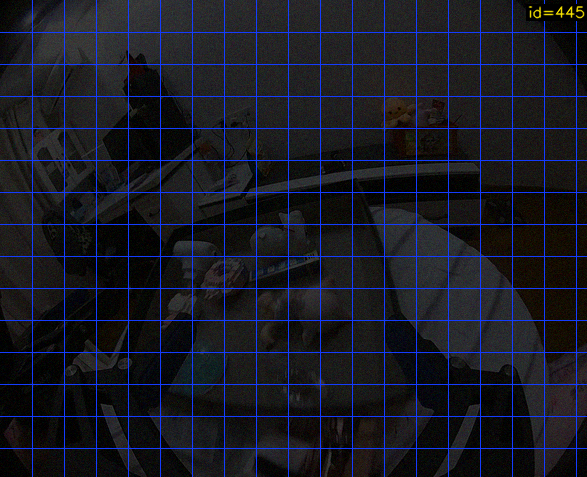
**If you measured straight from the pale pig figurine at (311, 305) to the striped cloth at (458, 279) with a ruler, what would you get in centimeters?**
~15 cm

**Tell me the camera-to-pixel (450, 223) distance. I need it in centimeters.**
~93 cm

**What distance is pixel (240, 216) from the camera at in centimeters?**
~30 cm

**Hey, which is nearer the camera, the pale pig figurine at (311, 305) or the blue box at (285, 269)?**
The pale pig figurine

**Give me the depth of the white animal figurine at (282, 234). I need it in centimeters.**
~25 cm

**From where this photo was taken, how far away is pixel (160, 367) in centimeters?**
~7 cm

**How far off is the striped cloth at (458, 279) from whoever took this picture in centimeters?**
~18 cm

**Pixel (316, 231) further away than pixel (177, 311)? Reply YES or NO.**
YES

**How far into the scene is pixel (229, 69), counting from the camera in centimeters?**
~91 cm

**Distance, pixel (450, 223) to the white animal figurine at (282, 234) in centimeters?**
~108 cm

